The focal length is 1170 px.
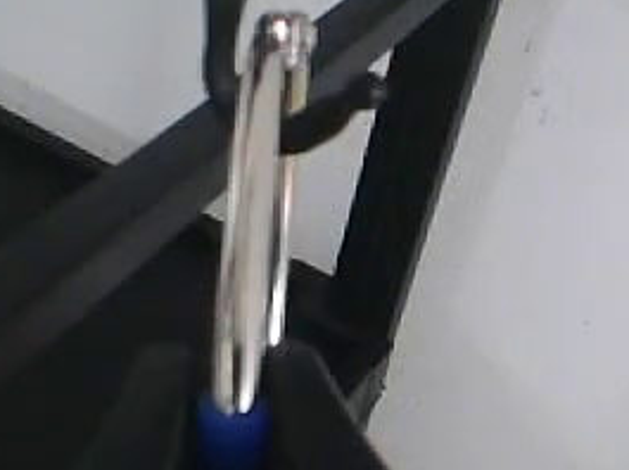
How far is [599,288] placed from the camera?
0.346 meters

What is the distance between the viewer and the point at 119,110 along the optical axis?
40.0cm

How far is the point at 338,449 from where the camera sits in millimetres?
96

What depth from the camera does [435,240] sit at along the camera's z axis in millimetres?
369

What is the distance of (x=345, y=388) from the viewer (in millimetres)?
335

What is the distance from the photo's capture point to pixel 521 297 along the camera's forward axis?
362mm

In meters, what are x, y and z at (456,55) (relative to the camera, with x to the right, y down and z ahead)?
(0.036, -0.045, 0.295)

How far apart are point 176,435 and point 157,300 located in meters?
0.256

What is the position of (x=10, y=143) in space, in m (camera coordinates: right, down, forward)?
(-0.103, -0.031, 0.391)

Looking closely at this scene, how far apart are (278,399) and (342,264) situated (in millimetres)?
246

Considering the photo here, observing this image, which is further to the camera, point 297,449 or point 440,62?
point 440,62

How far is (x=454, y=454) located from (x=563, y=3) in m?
0.172

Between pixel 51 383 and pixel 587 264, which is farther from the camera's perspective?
pixel 587 264

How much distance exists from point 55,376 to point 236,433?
232mm

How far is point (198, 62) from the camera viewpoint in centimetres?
37.1

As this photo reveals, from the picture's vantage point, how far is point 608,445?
1.225 ft

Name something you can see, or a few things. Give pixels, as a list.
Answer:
- silver ring [259, 200]
- hook [319, 110]

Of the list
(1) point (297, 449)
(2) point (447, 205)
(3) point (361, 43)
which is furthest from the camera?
(2) point (447, 205)
